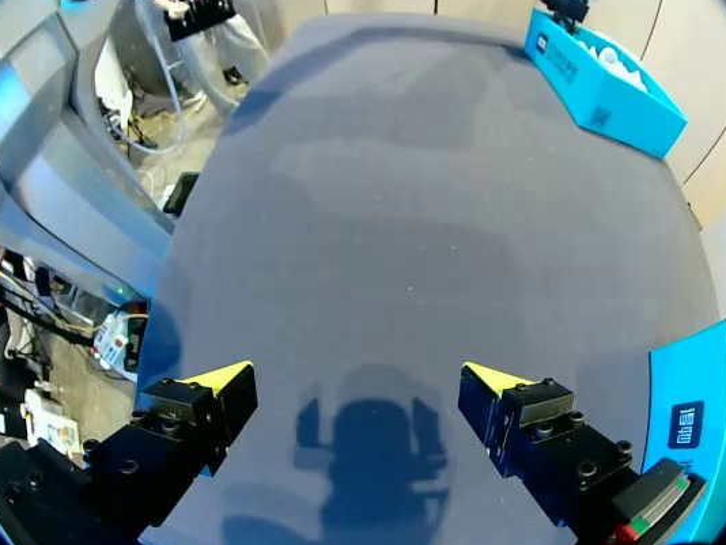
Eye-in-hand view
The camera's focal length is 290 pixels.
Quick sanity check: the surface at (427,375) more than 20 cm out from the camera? yes
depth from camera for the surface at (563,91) I'd estimate 38.8 cm.
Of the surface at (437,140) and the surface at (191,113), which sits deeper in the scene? The surface at (191,113) is deeper.
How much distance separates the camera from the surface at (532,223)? 29.9 cm from the camera.
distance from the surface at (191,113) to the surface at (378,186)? I get 231.1 cm.
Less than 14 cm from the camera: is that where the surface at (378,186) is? no
